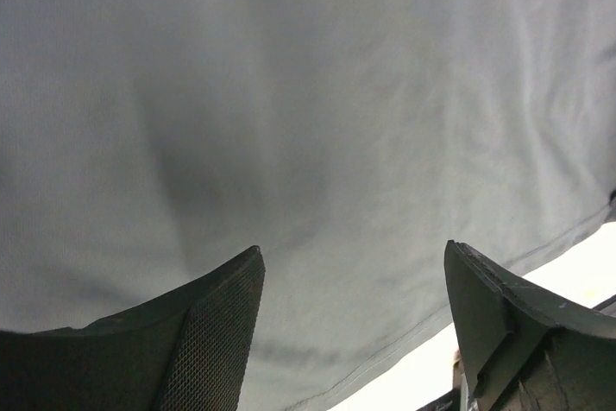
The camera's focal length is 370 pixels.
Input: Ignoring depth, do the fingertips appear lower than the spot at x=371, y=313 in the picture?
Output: No
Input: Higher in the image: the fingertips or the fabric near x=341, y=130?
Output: The fabric near x=341, y=130
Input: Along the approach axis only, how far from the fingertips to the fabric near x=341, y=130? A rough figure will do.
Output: About 6 centimeters
